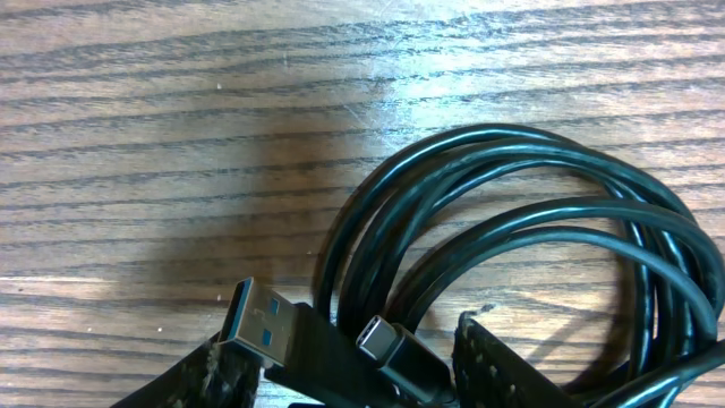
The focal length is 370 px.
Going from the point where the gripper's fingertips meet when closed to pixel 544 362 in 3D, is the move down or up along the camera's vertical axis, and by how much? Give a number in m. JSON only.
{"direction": "down", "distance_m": 0.018}

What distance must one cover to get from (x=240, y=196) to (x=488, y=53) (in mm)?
79

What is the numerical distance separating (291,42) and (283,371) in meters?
0.080

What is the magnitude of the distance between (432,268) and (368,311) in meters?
0.021

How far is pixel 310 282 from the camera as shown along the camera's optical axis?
0.352ft

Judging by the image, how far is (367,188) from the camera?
103 mm

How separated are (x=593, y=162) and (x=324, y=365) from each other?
0.293 feet

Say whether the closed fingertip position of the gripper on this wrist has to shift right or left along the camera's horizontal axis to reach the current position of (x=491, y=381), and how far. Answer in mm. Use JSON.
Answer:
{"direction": "right", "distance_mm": 26}

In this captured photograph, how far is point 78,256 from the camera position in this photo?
10.0cm

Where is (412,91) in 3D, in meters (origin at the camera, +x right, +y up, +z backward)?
(0.014, 0.031, -0.101)

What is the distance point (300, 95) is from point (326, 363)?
6.8cm

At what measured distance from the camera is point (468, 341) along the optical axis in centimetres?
8.5

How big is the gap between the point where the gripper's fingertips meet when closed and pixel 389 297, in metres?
0.017

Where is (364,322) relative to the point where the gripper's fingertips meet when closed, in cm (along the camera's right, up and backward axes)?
(0.1, 0.1, -0.8)

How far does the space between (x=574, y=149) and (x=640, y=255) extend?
0.114 ft

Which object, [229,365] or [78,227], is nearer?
[229,365]

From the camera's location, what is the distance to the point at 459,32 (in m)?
0.099

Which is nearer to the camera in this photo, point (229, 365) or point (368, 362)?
point (229, 365)

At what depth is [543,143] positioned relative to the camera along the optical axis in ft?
0.331

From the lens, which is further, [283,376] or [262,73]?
[262,73]

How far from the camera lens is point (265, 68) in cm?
9.7

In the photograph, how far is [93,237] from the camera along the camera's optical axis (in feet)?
0.327

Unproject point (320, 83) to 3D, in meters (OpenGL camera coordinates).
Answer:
(-0.012, 0.032, -0.098)

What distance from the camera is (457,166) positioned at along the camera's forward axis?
0.329ft

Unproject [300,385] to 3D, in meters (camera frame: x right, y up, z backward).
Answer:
(-0.013, -0.038, -0.078)
